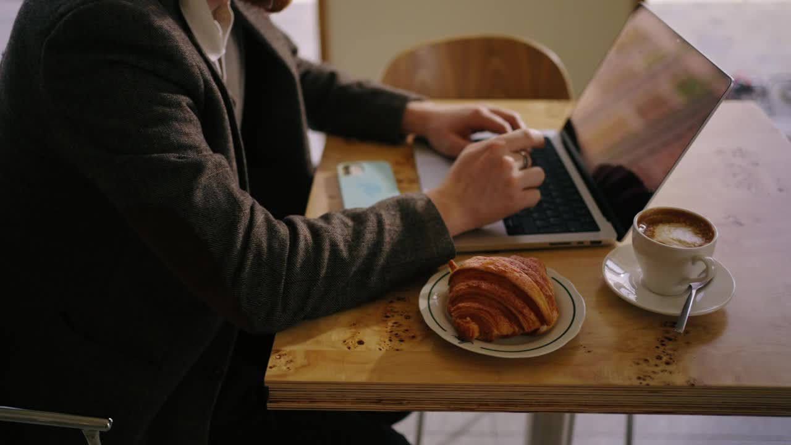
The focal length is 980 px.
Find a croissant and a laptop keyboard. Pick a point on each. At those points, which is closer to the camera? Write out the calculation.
Croissant: pixel (500, 298), depth ≈ 105.0 cm
Laptop keyboard: pixel (553, 202), depth ≈ 132.4 cm
Depths: 105.0 < 132.4
Answer: croissant
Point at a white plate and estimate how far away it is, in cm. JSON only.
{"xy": [513, 343], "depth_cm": 105.3}
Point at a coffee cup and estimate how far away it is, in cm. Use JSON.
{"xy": [673, 248], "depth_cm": 106.7}
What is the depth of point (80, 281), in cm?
116.7
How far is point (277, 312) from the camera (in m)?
1.071
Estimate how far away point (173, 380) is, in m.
1.237
